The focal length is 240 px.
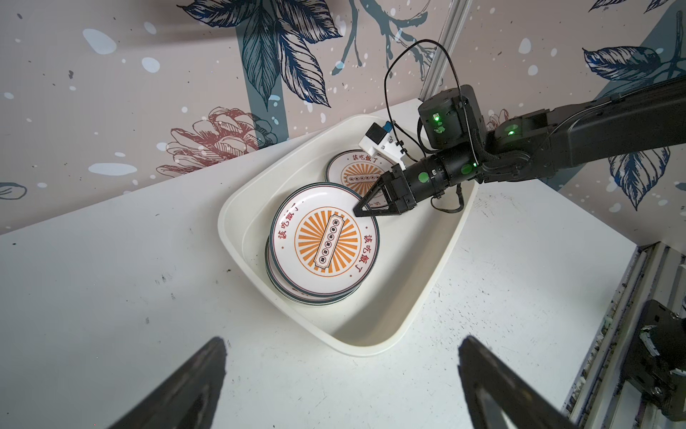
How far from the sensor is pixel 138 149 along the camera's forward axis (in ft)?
1.515

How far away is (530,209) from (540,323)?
0.277 m

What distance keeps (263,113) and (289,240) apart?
32.4cm

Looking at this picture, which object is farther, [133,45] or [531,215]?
[531,215]

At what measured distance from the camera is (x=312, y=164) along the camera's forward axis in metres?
0.538

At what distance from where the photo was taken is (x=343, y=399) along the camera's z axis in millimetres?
321

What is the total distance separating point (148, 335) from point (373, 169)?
495 mm

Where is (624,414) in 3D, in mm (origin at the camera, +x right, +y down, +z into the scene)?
(412, 280, 351)

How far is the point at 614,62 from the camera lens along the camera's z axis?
52.0 centimetres

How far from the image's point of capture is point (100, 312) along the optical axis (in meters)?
0.348

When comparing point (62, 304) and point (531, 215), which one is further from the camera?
point (531, 215)

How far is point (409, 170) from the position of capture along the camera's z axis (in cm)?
37.7

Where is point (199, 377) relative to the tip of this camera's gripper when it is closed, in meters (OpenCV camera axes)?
(-0.044, -0.001, -0.017)

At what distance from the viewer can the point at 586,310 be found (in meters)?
0.447

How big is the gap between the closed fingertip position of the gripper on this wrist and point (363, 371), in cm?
30.1

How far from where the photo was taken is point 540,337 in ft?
1.328

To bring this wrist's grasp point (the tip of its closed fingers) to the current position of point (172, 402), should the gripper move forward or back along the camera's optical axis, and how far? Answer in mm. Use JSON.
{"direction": "back", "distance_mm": 29}

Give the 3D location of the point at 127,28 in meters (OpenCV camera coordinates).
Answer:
(-0.321, -0.253, 0.361)

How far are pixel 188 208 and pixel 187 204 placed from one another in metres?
0.011

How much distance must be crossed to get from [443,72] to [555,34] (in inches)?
12.25

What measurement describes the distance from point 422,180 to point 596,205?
62.7 centimetres

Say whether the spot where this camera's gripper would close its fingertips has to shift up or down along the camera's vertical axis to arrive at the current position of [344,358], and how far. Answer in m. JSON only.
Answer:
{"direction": "down", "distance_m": 0.151}

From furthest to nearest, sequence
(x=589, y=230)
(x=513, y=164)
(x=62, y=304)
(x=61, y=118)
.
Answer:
(x=589, y=230), (x=61, y=118), (x=62, y=304), (x=513, y=164)

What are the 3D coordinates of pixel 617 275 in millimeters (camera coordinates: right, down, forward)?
(578, 129, 503)

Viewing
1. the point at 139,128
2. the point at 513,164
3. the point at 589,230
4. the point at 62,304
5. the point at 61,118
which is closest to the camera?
the point at 513,164

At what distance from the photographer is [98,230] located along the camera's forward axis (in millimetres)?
426

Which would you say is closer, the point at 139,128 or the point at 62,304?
the point at 62,304
